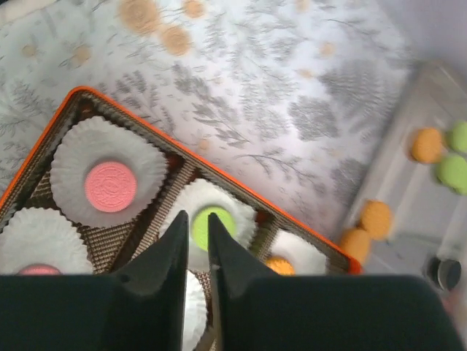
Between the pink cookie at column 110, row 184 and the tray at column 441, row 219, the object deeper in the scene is the tray.
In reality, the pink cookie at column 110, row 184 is 44 mm wide.
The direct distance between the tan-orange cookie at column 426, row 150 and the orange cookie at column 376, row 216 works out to 125 mm.
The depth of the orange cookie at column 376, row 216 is 385 mm.
